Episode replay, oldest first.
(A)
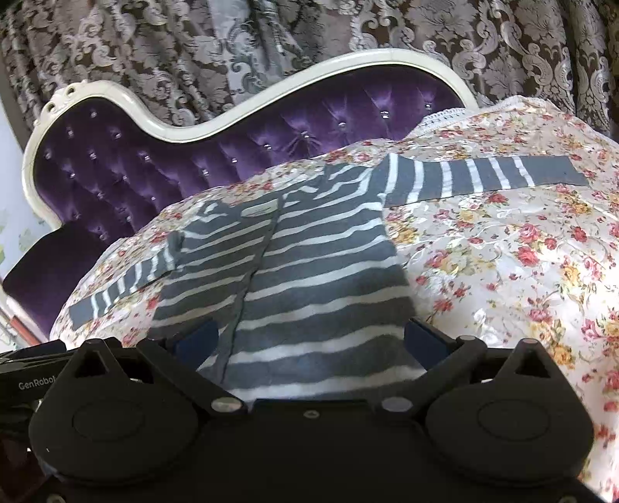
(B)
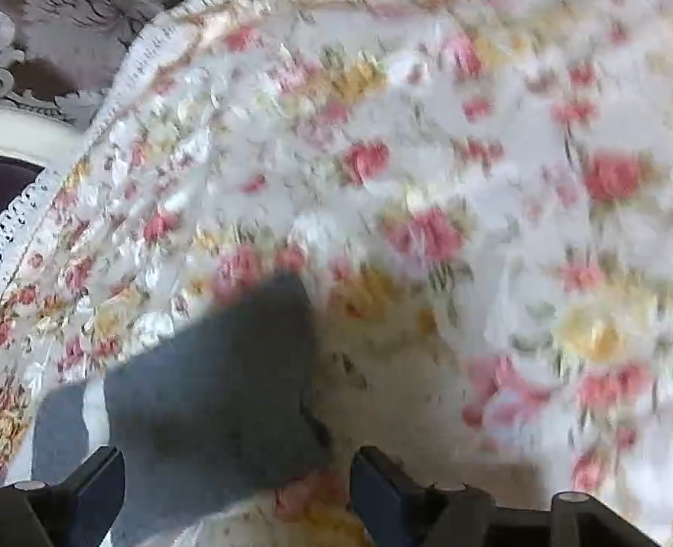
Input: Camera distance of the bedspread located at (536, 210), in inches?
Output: 6.2 inches
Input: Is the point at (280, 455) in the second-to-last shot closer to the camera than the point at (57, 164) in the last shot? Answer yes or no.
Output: yes
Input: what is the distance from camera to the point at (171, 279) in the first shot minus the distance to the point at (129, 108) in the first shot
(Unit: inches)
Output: -8.2 inches
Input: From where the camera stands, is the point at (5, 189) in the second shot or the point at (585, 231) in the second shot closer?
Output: the point at (585, 231) in the second shot
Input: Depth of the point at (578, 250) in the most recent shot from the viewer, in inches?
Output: 5.7 inches
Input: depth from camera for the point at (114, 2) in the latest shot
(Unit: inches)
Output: 14.1 inches
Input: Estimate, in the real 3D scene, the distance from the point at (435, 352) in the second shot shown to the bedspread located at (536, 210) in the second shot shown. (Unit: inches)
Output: 2.0 inches
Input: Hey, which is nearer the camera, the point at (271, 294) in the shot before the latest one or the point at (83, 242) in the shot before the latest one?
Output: the point at (271, 294) in the shot before the latest one
